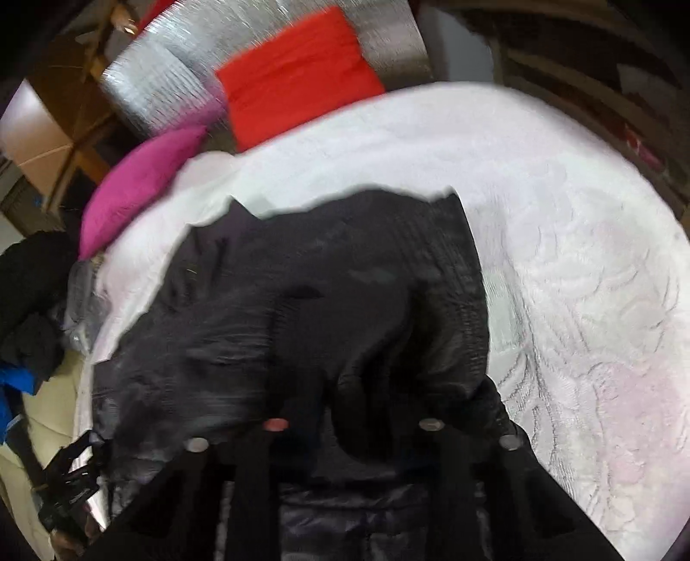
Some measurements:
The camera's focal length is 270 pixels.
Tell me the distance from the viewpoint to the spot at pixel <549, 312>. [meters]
0.133 m
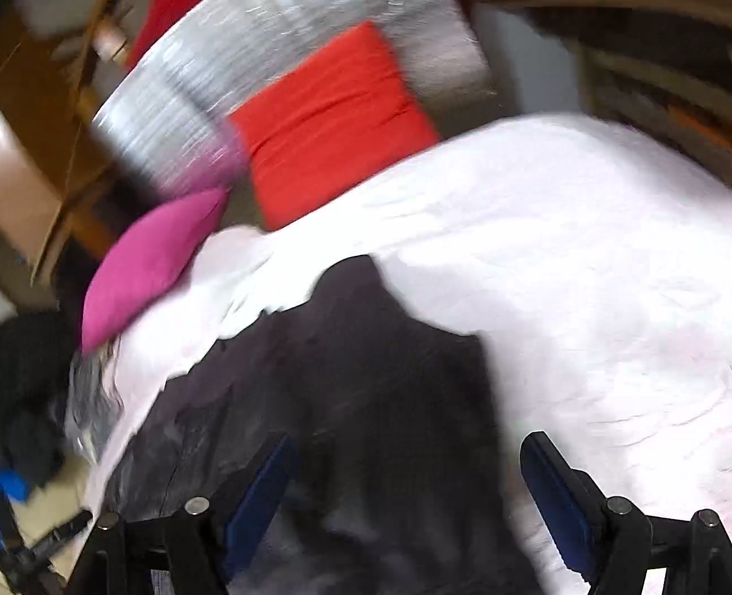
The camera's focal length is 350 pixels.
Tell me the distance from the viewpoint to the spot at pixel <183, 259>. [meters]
0.578 m
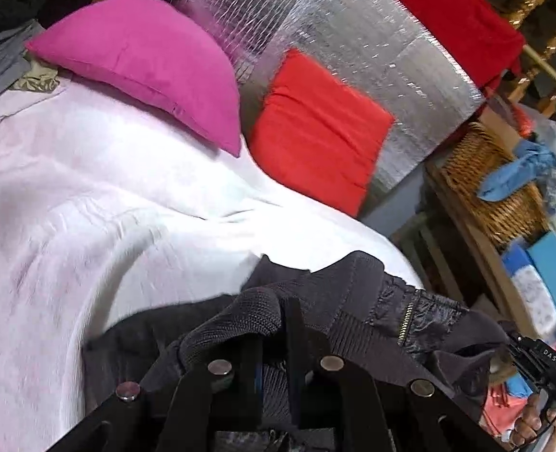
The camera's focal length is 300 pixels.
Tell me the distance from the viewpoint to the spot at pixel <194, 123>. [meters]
0.382 m
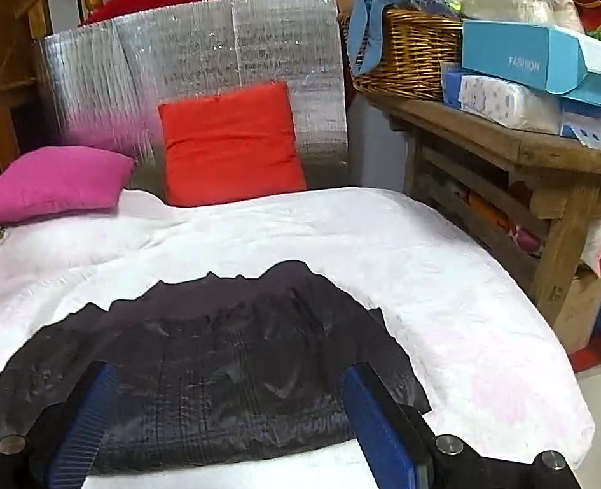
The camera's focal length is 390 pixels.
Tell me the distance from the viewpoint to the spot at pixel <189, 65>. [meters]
1.067 m
